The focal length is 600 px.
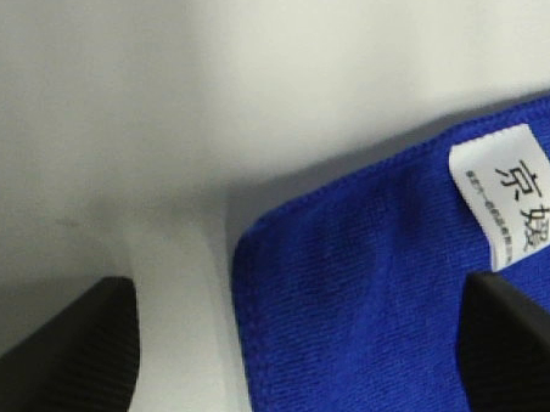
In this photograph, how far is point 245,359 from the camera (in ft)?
0.459

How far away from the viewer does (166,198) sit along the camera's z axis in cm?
12.6

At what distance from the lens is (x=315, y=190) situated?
0.137 meters

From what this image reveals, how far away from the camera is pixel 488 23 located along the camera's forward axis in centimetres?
14.6

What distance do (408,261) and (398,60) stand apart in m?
0.050

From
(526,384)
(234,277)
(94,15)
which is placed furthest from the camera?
(234,277)

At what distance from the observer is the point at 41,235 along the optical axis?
0.119 m

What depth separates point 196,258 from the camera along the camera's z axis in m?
0.131

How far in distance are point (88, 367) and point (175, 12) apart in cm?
6.8

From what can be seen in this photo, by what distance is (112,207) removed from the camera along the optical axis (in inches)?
4.82

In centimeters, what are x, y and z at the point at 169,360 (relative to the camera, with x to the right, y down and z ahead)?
(-2.3, 3.3, 13.4)

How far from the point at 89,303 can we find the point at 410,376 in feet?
0.291

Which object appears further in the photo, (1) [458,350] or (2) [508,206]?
(2) [508,206]

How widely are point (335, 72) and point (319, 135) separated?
0.015 meters

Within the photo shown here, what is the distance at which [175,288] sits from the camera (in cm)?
13.1

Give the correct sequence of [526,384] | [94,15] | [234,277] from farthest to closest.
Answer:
[234,277]
[94,15]
[526,384]

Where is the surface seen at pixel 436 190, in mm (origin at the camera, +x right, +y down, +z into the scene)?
(40, -4, 149)

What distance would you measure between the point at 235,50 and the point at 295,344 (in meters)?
0.069

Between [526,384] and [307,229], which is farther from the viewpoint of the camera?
[307,229]

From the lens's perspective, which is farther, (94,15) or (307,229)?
(307,229)

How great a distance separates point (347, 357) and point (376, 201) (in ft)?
0.129

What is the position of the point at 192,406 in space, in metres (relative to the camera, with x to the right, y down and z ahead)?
(-0.018, 0.044, 0.138)

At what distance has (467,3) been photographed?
5.61 inches
